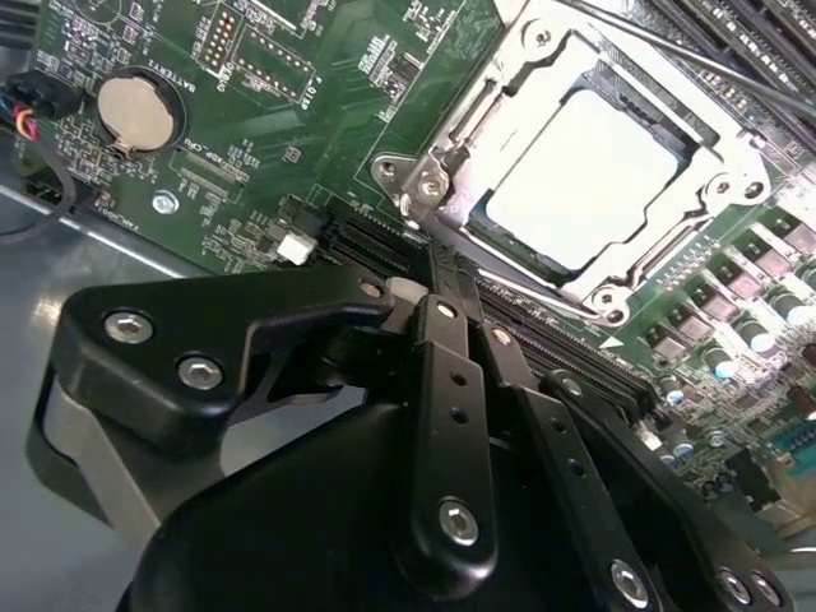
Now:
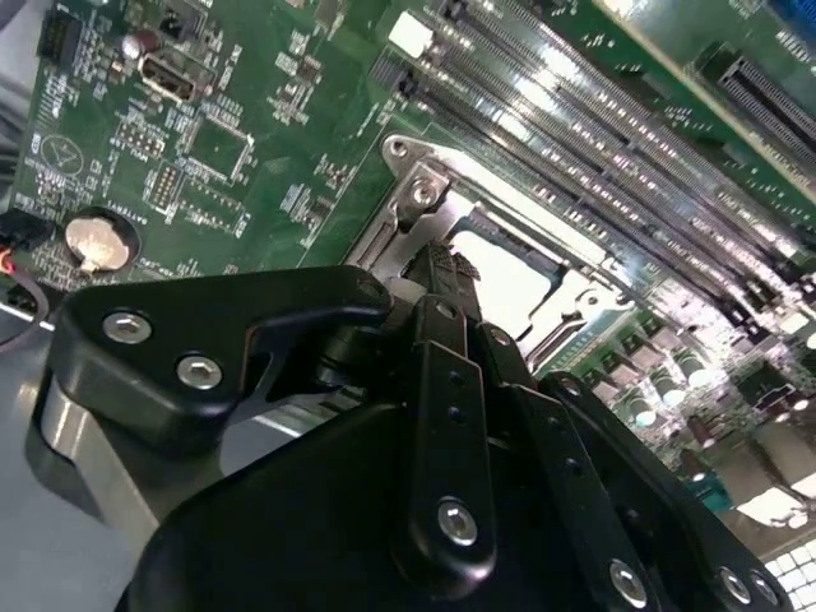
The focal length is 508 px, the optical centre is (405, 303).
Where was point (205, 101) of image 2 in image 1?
out of view
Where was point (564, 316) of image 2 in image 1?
[683, 212]
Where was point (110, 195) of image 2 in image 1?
[152, 52]
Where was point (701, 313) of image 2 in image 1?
out of view
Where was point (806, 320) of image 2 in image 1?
out of view
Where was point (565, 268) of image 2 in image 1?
[695, 145]
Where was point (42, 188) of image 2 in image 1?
[70, 42]
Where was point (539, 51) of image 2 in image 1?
out of view
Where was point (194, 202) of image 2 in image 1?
[254, 60]
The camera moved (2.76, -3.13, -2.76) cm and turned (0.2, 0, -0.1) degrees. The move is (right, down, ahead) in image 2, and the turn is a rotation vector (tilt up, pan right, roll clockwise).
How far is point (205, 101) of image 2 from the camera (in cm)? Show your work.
Match in image 1: out of view, so can't triangulate
Depth: about 14.4 cm
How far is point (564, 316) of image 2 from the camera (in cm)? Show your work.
Match in image 1: (683, 212)
Lens distortion: small
Corrected for the turn = (683, 212) rotated by (-0.2, 0, 0.1) degrees = (683, 214)
Shift in x = 683 - 564 = 119 px
Pixels from centre = 683 - 405 = 278 px
Depth = (focal length * move right - pixels from centre * move ahead) / shift = (508 * 2.76 - 278 * (-2.76)) / 119 = (1402.08 - (-767.28)) / 119 = 2169.36 / 119 = 18.2 cm
